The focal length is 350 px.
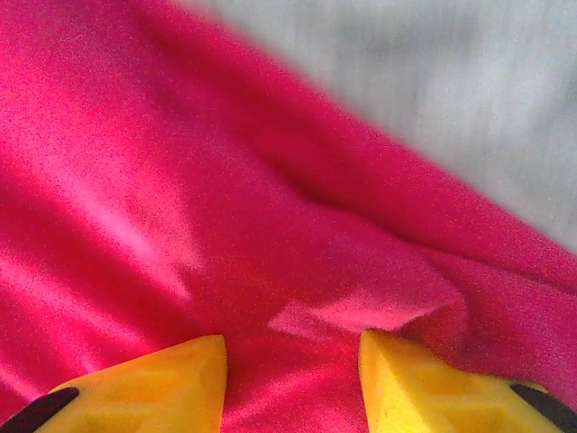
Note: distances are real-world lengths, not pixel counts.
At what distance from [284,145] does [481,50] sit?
0.141ft

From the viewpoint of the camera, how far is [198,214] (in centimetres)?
8.0

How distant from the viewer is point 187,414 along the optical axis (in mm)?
63

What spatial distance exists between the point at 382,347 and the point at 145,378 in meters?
0.05

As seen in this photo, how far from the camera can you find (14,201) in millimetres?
88

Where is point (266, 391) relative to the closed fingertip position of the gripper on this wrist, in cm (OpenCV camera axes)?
(-0.7, 1.1, 0.1)

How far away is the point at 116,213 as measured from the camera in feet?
0.28

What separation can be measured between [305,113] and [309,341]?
5.6cm

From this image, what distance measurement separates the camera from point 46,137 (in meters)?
0.08

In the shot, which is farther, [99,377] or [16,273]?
[16,273]

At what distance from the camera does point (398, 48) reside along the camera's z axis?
6.9cm

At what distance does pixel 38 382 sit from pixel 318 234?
0.09 metres

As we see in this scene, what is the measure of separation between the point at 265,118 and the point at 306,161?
13 mm

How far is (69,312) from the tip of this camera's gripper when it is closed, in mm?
61

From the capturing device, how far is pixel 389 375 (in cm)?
7.0

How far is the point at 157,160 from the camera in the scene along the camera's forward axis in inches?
3.10

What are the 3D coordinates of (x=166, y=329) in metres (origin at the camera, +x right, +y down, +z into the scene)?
(-0.033, 0.030, 0.094)

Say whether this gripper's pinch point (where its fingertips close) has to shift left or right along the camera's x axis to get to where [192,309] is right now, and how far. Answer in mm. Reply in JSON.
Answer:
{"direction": "left", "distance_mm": 26}

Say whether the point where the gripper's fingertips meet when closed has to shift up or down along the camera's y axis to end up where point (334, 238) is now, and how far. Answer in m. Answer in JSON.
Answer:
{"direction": "up", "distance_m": 0.031}

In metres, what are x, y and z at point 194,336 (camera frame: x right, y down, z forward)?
(-0.025, 0.032, 0.093)

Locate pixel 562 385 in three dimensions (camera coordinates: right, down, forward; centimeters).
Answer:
(5.8, 3.6, 7.4)

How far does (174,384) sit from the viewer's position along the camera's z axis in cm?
6.7

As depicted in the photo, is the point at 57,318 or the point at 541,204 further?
the point at 57,318
